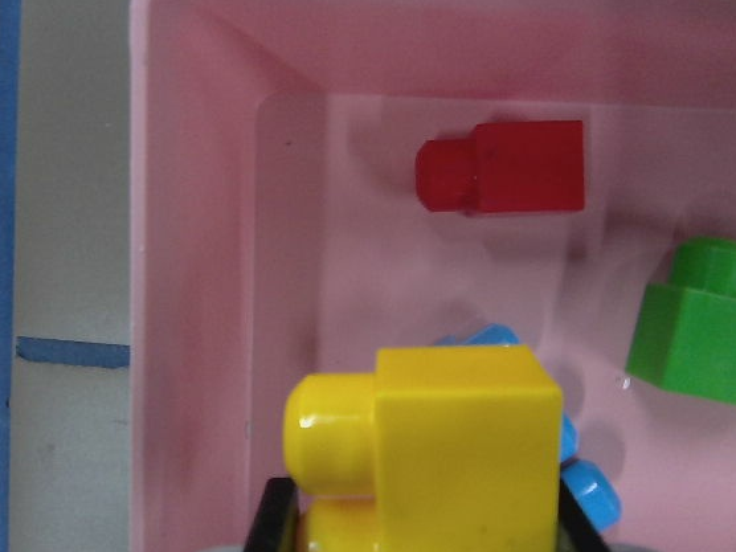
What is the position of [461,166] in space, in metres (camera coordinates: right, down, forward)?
(0.035, -0.041, 0.228)

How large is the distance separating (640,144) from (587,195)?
0.094 ft

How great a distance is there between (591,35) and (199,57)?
0.113 meters

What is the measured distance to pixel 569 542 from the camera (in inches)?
4.80

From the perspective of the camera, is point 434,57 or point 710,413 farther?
point 710,413

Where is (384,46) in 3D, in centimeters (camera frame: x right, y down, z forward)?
(0.5, -7.2, 19.4)

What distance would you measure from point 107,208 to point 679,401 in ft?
0.817

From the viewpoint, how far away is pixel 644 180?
246mm

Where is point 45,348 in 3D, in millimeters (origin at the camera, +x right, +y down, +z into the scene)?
(-135, 31, 259)

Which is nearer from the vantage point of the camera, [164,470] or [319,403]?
[319,403]

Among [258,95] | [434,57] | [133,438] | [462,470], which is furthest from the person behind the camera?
[258,95]

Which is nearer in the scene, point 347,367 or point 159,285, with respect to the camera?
point 159,285

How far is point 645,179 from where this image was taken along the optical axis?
246 millimetres

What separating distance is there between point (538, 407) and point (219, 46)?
13.8 cm

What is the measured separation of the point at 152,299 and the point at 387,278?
113 mm

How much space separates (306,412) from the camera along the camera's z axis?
0.137 metres

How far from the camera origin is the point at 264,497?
0.455 ft

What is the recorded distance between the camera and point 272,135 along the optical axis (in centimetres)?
24.7

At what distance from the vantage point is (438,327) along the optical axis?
252 mm

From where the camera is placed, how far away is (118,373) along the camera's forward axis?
25.9cm

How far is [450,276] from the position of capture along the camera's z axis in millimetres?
250

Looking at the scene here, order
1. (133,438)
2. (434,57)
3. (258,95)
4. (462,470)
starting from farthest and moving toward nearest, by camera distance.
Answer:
(258,95)
(434,57)
(133,438)
(462,470)

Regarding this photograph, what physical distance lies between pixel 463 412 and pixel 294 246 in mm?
141
